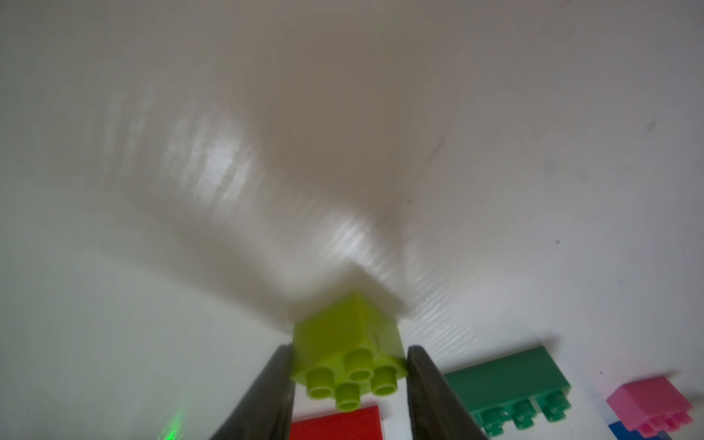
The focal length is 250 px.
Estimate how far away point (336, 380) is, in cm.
8.6
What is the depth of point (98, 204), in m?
0.061
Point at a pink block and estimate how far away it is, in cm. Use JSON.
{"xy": [636, 400], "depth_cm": 17.4}
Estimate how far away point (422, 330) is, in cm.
11.0
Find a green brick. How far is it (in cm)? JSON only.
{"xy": [348, 347], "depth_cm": 7.8}
